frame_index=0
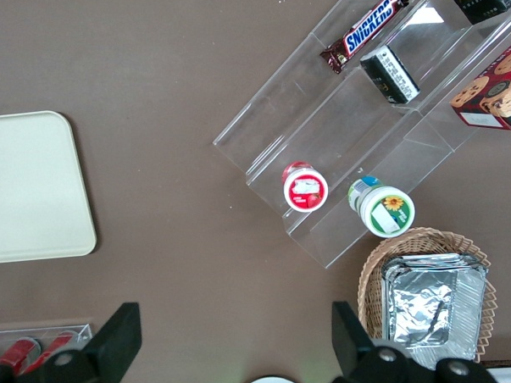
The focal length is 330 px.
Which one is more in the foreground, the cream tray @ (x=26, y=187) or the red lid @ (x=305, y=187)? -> red lid
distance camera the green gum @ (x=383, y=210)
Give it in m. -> 0.347
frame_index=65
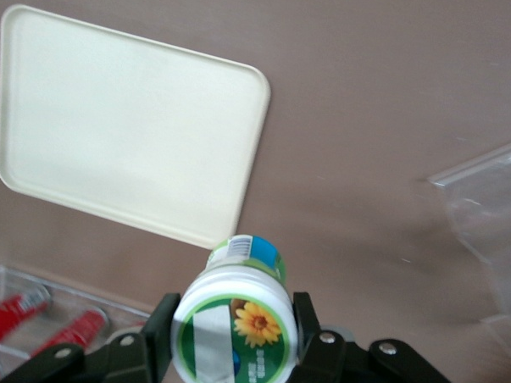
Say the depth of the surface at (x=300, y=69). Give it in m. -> 0.426
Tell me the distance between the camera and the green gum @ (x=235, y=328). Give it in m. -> 0.131
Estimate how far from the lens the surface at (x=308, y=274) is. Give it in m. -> 0.496
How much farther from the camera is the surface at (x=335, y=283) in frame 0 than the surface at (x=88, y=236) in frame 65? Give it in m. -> 0.098
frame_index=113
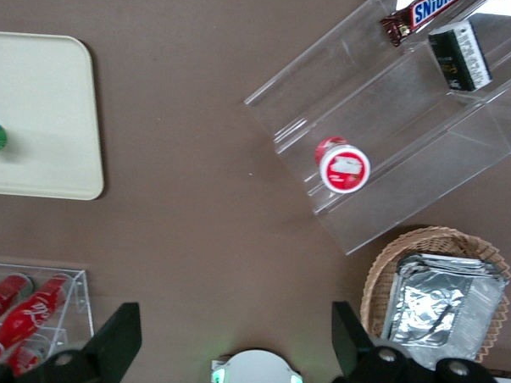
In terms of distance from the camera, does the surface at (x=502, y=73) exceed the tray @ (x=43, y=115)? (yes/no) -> No
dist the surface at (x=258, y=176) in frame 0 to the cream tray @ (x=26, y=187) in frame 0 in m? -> 0.422
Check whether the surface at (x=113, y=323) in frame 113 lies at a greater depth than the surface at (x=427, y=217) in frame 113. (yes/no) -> No
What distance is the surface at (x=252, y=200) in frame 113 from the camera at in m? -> 0.571
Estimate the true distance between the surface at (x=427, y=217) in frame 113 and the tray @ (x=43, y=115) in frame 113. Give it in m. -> 0.675
